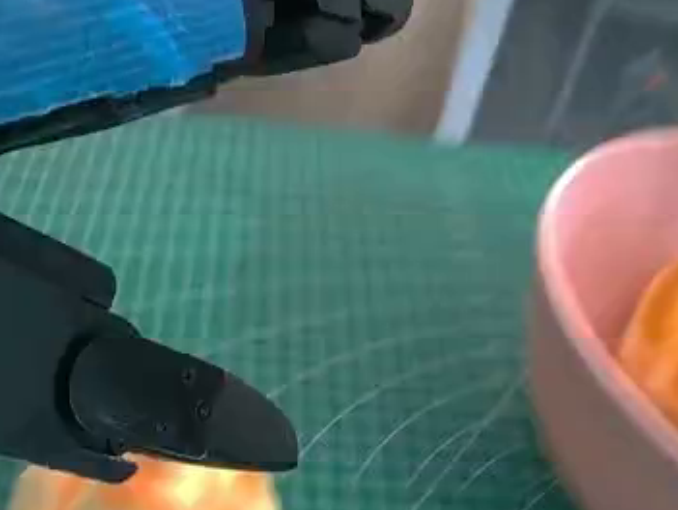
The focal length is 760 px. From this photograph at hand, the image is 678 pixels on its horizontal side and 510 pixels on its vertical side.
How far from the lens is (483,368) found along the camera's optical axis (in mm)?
320

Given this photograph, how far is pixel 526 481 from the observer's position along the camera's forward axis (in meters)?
0.282

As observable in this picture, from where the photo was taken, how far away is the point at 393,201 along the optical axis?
1.290 ft

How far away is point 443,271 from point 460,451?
3.90 inches

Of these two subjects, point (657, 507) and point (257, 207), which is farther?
point (257, 207)

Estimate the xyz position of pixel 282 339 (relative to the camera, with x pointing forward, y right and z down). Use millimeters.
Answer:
(311, -23, 35)

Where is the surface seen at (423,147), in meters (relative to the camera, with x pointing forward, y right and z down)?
(0.435, 0.047, -0.060)

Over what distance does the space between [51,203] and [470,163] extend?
0.225 metres

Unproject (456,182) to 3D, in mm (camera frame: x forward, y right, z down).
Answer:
(416, 62, -38)

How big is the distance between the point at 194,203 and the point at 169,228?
2.2 centimetres

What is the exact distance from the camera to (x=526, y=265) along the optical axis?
0.374m

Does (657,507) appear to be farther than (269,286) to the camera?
No

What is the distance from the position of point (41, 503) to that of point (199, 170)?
217 millimetres

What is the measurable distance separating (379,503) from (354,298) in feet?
0.327

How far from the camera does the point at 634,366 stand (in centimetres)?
25.7

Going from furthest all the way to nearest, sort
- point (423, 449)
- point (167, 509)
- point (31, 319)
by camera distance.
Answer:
point (423, 449)
point (167, 509)
point (31, 319)

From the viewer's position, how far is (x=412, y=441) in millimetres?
286

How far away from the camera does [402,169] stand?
0.417 m

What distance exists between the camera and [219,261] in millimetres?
337

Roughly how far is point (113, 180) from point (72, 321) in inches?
11.34

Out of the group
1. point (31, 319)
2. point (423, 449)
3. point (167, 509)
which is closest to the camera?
point (31, 319)

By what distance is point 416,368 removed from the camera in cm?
31.3
